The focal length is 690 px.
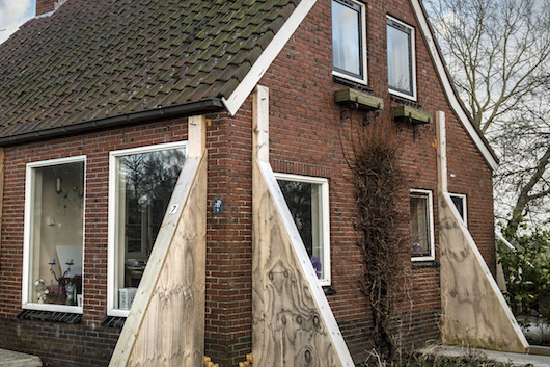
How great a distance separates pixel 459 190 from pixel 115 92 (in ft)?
22.5

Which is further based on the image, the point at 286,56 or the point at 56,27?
the point at 56,27

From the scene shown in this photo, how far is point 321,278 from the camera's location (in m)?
9.33

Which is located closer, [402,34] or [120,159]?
[120,159]

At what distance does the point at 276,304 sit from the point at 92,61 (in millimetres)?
5225

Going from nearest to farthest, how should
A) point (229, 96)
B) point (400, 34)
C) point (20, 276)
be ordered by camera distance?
1. point (229, 96)
2. point (20, 276)
3. point (400, 34)

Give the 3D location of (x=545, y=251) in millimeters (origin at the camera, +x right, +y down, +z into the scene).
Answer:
(4831, 1187, 13058)

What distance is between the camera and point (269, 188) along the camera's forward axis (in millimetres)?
8088

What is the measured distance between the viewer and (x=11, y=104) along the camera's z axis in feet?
36.4

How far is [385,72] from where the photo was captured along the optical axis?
11208mm

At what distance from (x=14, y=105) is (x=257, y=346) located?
5939 millimetres

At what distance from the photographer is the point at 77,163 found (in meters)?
9.58

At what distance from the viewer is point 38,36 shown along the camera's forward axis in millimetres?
13591

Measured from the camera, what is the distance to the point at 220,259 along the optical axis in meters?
7.85

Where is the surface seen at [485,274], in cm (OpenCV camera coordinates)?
(323, 139, 1118)

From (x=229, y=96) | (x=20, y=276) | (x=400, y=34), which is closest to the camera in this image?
(x=229, y=96)

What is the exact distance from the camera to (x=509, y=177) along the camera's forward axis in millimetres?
23683

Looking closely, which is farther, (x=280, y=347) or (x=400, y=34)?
(x=400, y=34)

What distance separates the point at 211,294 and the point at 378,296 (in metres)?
3.14

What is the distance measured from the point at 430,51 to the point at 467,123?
5.69 ft

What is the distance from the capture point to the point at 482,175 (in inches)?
549

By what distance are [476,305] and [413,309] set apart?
1.03 metres

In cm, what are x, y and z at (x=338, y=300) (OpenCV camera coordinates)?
(83, 156, 948)
